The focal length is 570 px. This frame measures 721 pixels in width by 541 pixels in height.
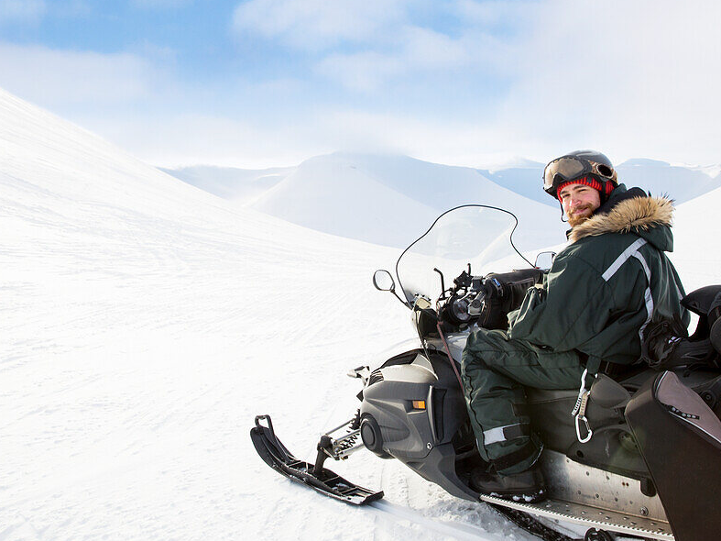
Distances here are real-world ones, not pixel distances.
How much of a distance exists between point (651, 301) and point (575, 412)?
0.55 m

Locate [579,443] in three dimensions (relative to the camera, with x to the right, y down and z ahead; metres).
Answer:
(0.96, 0.76, 2.53)

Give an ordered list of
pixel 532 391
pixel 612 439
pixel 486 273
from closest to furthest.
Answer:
pixel 612 439
pixel 532 391
pixel 486 273

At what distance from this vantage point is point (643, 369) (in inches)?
93.7

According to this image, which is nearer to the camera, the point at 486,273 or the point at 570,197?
the point at 570,197

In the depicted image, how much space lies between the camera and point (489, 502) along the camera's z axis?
2784 mm

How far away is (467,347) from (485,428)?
0.39 m

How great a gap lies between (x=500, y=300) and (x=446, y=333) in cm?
36

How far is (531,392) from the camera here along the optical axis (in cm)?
278

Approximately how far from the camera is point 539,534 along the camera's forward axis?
2.74 m

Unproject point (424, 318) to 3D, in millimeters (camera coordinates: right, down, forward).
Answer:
(352, 265, 3144)

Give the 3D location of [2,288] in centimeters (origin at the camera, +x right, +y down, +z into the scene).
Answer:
(-588, 30, 929)

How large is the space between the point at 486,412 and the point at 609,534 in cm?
72

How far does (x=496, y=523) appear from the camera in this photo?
2.89 m

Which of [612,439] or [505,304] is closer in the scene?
[612,439]

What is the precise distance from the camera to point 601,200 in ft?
8.81

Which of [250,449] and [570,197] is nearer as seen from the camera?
[570,197]

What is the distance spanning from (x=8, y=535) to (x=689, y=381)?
3190 millimetres

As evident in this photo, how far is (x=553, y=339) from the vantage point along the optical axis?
2432 millimetres

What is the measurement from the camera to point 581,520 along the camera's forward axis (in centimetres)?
239

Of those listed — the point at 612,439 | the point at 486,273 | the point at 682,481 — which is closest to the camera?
the point at 682,481

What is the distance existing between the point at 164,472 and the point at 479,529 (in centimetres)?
196

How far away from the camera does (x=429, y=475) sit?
2973mm
